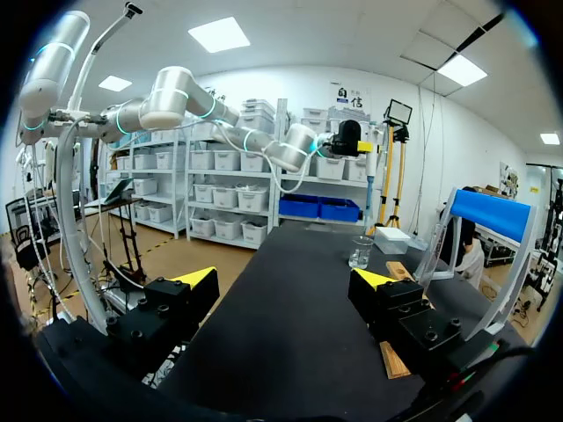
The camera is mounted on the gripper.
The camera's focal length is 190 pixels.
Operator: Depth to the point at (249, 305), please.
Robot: The point at (249, 305) sits about 32.1 centimeters away.
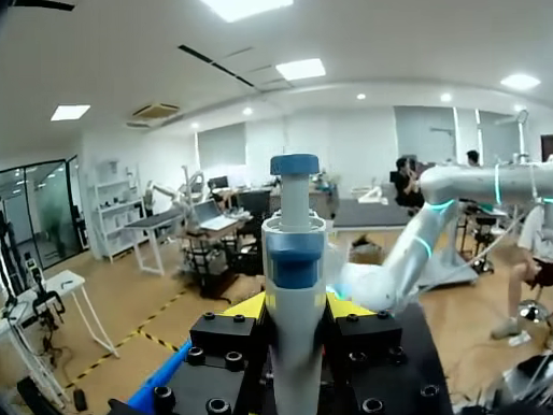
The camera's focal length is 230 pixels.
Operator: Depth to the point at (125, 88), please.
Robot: The point at (125, 88) sits about 223.3 centimeters away.
